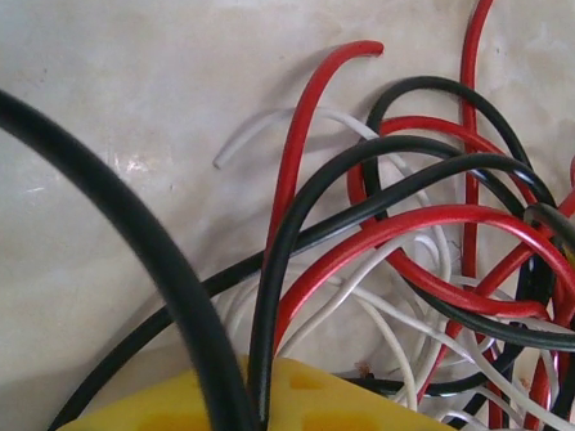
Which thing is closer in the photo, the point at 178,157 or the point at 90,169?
the point at 90,169

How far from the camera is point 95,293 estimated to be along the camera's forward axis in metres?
0.08

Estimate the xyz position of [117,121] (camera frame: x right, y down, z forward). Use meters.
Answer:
(-0.029, -0.016, 0.083)

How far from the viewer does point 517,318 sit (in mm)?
112

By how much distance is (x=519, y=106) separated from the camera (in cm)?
15.4

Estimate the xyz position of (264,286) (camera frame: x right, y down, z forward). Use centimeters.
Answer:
(-0.4, 1.0, 7.6)

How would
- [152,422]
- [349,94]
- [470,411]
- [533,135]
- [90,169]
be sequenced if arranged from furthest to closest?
[533,135] > [470,411] > [349,94] > [152,422] > [90,169]

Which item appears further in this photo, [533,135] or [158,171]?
[533,135]

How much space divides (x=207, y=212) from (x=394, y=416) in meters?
0.05

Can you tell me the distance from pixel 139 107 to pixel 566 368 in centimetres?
11.7

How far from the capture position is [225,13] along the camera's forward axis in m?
0.09

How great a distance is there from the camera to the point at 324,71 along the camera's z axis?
0.10 meters

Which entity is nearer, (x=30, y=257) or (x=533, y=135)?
(x=30, y=257)

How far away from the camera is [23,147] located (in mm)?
75

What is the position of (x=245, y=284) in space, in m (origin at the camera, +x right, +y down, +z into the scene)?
(-0.008, 0.013, 0.099)

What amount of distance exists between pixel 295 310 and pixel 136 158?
38 mm

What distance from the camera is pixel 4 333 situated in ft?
0.25

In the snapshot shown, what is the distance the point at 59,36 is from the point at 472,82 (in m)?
0.10

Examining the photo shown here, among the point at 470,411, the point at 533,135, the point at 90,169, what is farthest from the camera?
the point at 533,135

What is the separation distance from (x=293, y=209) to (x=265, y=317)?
0.71 inches

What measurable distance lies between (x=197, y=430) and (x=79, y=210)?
1.53 inches

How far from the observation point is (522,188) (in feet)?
0.43

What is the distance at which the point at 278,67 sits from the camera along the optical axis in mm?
101
